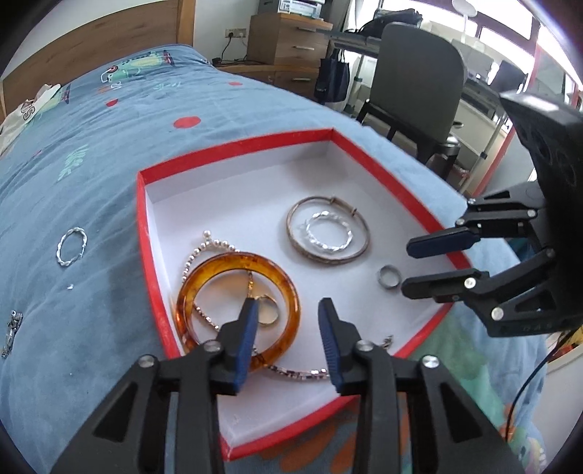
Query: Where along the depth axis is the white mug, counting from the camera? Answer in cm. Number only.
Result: no white mug in view
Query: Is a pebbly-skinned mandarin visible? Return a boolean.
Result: false
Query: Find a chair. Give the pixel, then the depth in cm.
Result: x=419, y=80, 56.7 cm
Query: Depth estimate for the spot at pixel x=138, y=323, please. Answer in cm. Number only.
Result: 10.9
